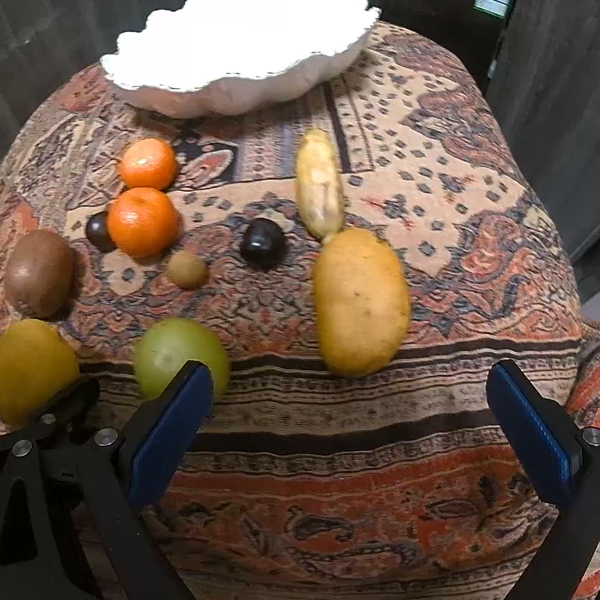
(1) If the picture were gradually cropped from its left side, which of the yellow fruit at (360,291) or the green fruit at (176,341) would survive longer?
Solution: the yellow fruit
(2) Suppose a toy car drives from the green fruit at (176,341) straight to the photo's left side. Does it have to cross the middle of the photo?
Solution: no
